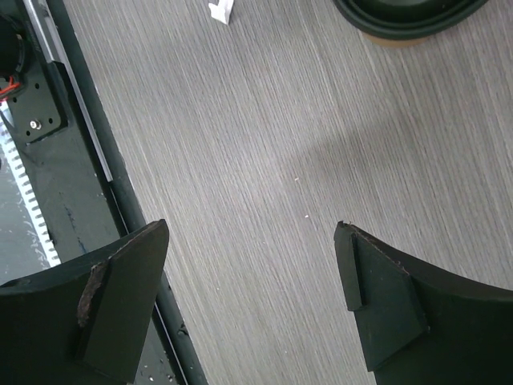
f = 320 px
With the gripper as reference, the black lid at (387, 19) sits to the right.
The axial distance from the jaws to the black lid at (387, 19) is three inches.
